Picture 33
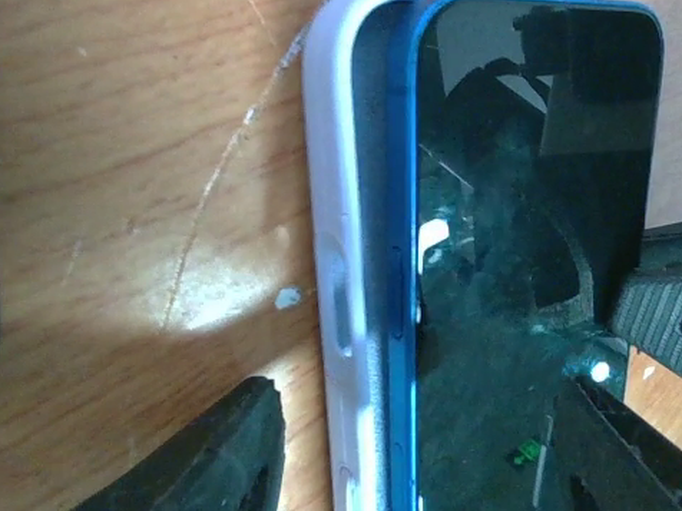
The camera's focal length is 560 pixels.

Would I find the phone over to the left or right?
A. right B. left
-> A. right
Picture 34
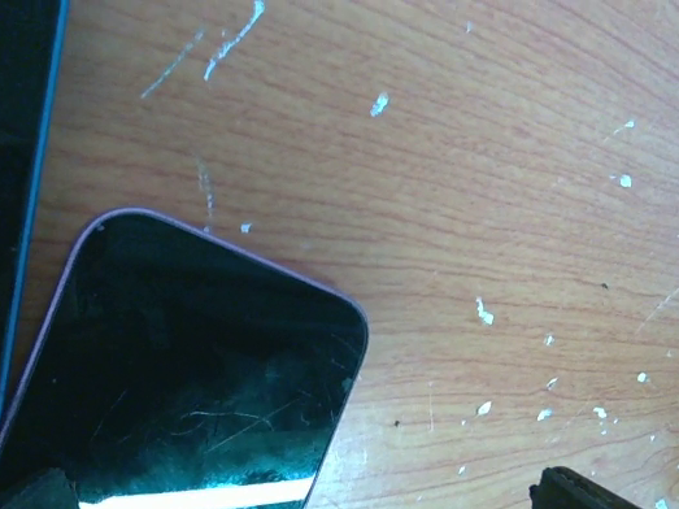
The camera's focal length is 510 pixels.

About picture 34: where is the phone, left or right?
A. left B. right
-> A. left
